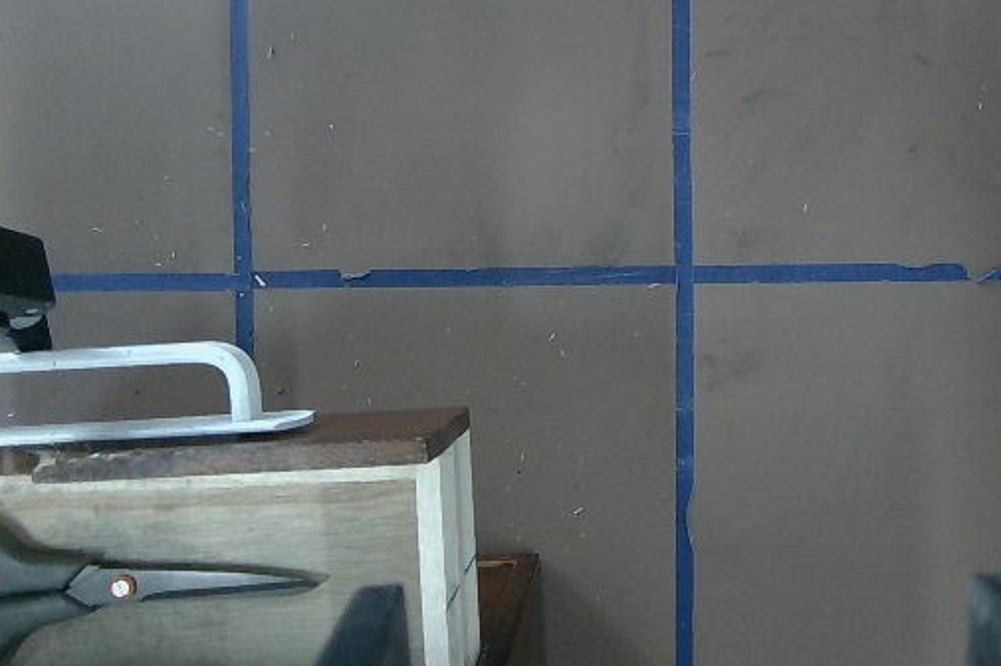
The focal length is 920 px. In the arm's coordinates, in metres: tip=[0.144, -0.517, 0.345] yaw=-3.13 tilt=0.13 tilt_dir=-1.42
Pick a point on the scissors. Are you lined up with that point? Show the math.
Scissors: at (28, 585)
Going straight down, the gripper lands at: (652, 391)
Offset right in the picture ≈ -0.229 m
Offset up in the picture ≈ -0.047 m
Picture right, in the arm's axes = (cos(yaw), sin(yaw)) = (cos(-3.13), sin(-3.13)) = (-1.000, -0.012)
Picture up, in the arm's axes = (-sin(yaw), cos(yaw)) = (0.012, -1.000)
Move = offset right × picture right + offset up × picture up = -0.229 × (-1.000, -0.012) + (-0.047) × (0.012, -1.000) = (0.228, 0.050) m
Target = tip + move = (0.144, -0.517) + (0.228, 0.050) = (0.372, -0.467) m
Length of the move = √(0.228² + 0.050²) = 0.233 m
Lined up (within 0.02 m)? 0.233 ≥ 0.02, so no
